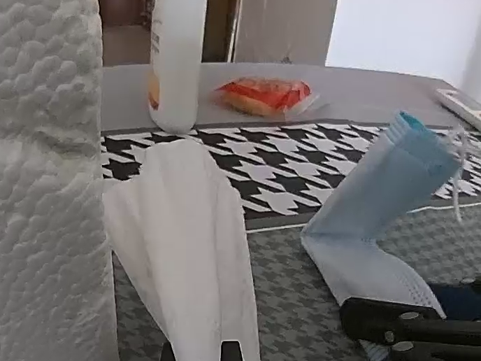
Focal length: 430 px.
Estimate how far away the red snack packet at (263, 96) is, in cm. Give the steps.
True size ≈ 8.0 cm
Endpoints: (218, 95), (309, 99)
Size in the image = √((309 - 218)² + (99 - 95)²) = 91 px
Distance from the camera = focal length × true size / size in the image = 430 × 8.0 / 91 = 37.8 cm
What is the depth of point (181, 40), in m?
0.278
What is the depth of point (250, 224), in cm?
24.9
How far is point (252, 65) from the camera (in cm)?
46.9
